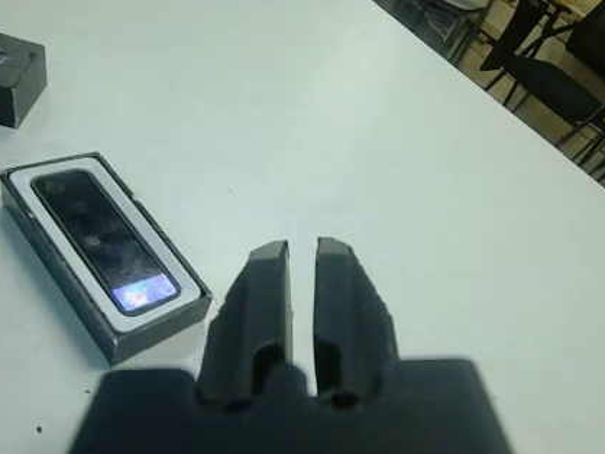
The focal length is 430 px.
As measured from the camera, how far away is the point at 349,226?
31.0 centimetres

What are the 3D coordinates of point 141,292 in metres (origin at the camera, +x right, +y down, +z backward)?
(-0.071, 0.029, -0.187)

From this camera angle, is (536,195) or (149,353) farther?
(536,195)

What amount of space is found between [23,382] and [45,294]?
0.139 feet

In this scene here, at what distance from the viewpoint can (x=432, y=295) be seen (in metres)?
0.291

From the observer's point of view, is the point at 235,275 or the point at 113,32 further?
the point at 113,32

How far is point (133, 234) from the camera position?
207mm

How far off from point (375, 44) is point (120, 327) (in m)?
0.522

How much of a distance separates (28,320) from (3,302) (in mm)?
14

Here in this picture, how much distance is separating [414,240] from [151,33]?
288 mm

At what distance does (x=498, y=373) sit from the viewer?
265 millimetres

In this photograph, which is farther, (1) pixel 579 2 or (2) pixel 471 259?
(1) pixel 579 2

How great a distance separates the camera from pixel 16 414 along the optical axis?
156 mm

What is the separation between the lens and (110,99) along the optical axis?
1.010 feet

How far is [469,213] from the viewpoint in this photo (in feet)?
1.260

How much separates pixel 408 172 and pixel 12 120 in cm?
29.9

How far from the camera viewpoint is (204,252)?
9.63 inches

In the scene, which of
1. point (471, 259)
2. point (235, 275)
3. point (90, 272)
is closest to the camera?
point (90, 272)

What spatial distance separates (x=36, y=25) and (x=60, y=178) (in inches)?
7.72

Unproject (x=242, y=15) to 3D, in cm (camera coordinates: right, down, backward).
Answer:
(-6.5, -22.9, -49.0)

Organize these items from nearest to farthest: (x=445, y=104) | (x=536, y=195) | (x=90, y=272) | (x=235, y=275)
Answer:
(x=90, y=272) → (x=235, y=275) → (x=536, y=195) → (x=445, y=104)

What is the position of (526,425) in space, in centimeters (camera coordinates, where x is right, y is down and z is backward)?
(13.2, 11.7, -24.4)

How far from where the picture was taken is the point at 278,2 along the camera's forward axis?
55.6 centimetres
